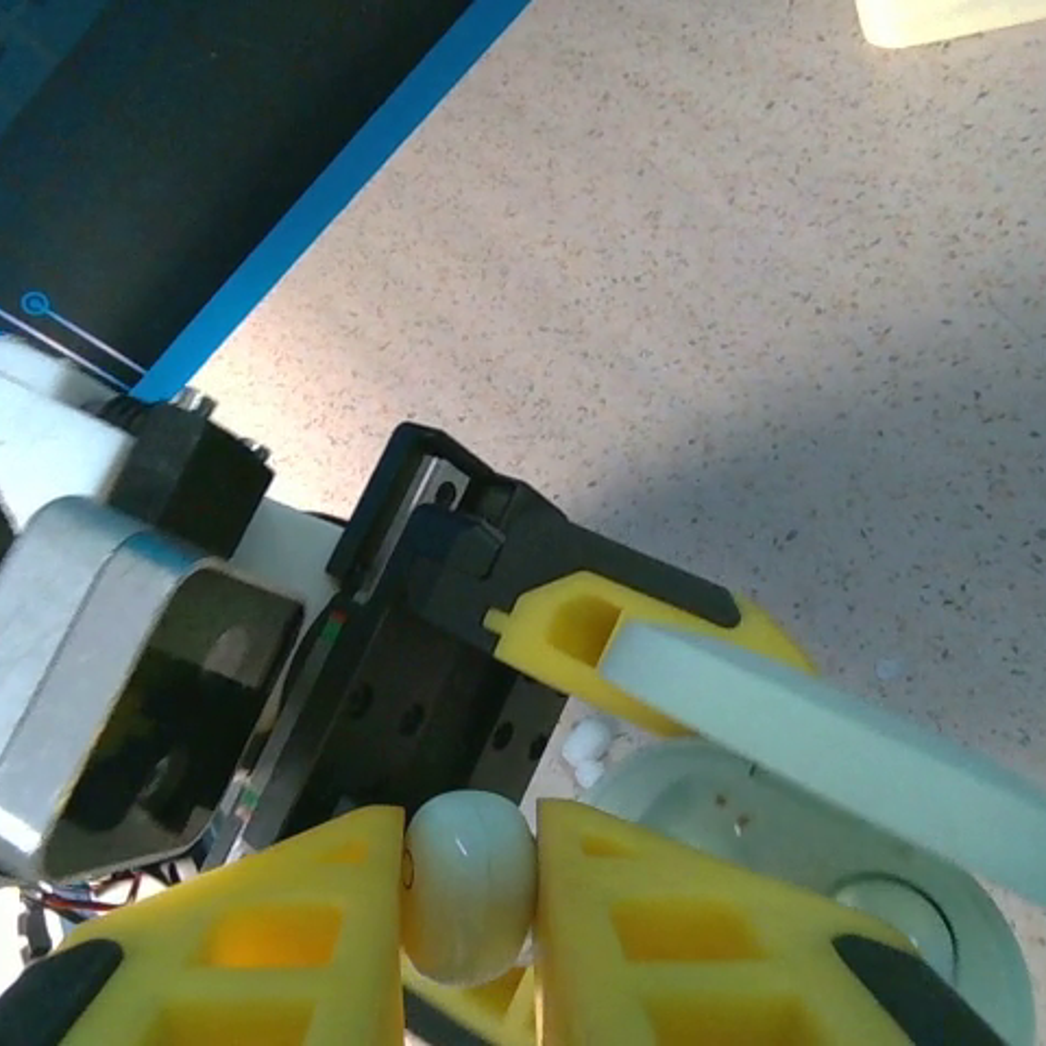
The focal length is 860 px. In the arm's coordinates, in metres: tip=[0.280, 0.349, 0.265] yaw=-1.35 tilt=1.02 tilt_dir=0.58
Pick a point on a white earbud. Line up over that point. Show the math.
White earbud: pixel (467, 883)
Going straight down, the gripper lands at: (471, 848)
Offset right in the image: about 0.005 m
Offset up in the image: about -0.004 m
Image right, in the arm's axes = (cos(yaw), sin(yaw)) = (cos(-1.35), sin(-1.35)) = (0.219, -0.976)
Image up, in the arm's axes = (-sin(yaw), cos(yaw)) = (0.976, 0.219)
Move = offset right * image right + offset up * image up = 0.005 * (0.219, -0.976) + (-0.004) * (0.976, 0.219) = (-0.003, -0.006) m
Goal = tip + move = (0.280, 0.349) + (-0.003, -0.006) = (0.277, 0.343) m
Distance to move = sqrt((-0.003)^2 + (-0.006)^2) = 0.007 m
Lined up before moving (within 0.02 m)? 0.007 < 0.02, so yes
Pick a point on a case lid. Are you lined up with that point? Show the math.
Case lid: pixel (870, 763)
Going straight down, the gripper lands at: (471, 848)
Offset right in the image: about 0.041 m
Offset up in the image: about 0.005 m
Image right, in the arm's axes = (cos(yaw), sin(yaw)) = (cos(-1.35), sin(-1.35)) = (0.219, -0.976)
Image up, in the arm's axes = (-sin(yaw), cos(yaw)) = (0.976, 0.219)
Move = offset right * image right + offset up * image up = 0.041 * (0.219, -0.976) + 0.005 * (0.976, 0.219) = (0.014, -0.039) m
Goal = tip + move = (0.280, 0.349) + (0.014, -0.039) = (0.294, 0.310) m
Distance to move = sqrt(0.014^2 + (-0.039)^2) = 0.041 m
Lined up (within 0.02 m)? 0.041 >= 0.02, so no
